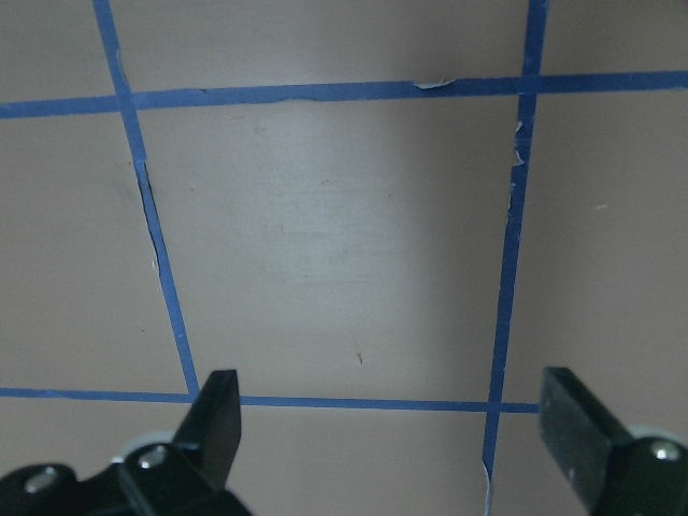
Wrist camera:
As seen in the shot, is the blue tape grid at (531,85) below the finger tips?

Nope.

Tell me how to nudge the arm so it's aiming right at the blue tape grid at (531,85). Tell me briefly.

8.5cm right and 10.6cm up.

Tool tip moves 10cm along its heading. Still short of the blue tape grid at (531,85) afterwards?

Yep.

